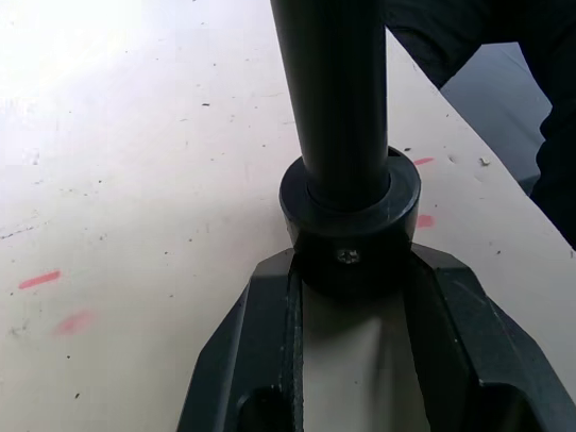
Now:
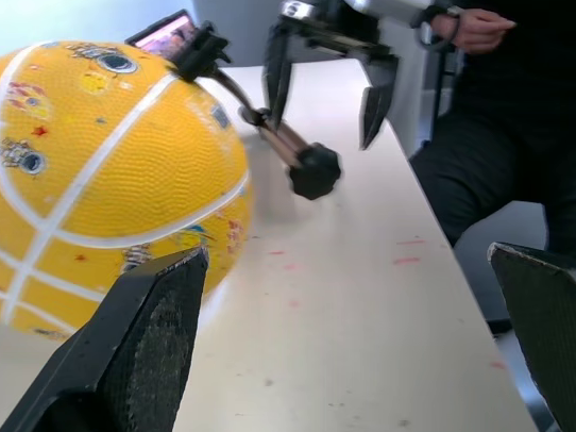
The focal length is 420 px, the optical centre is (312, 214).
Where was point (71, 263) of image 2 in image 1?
out of view
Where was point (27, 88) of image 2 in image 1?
out of view
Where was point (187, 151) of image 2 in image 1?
out of view
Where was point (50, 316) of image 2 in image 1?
out of view
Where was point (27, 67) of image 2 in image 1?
out of view
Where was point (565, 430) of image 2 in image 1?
on the gripper
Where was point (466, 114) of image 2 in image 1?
out of view
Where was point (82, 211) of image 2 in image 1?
out of view
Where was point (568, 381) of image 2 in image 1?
on the gripper
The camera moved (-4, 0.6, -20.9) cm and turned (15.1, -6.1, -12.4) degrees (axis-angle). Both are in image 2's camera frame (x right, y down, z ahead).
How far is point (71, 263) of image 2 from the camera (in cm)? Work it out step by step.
Match in image 1: out of view, so can't triangulate
Depth by eye ≈ 17.1 cm
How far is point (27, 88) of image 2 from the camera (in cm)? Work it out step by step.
Match in image 1: out of view, so can't triangulate
Depth by eye ≈ 17.2 cm
